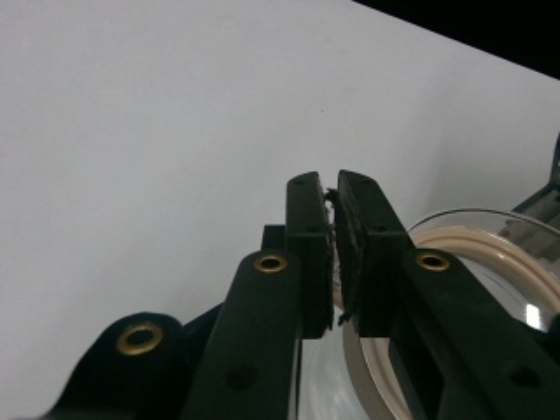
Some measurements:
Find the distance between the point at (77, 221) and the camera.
22 centimetres
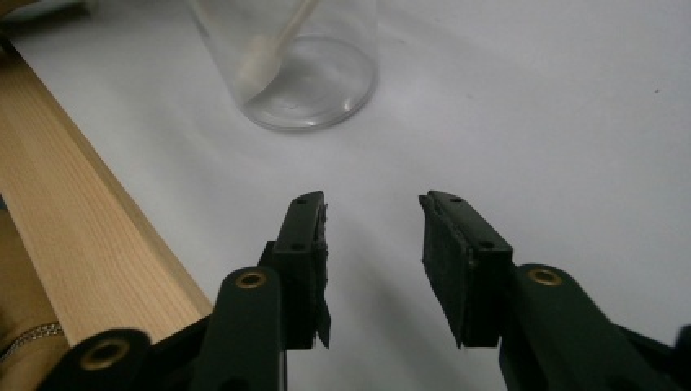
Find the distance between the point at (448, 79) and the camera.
18 centimetres
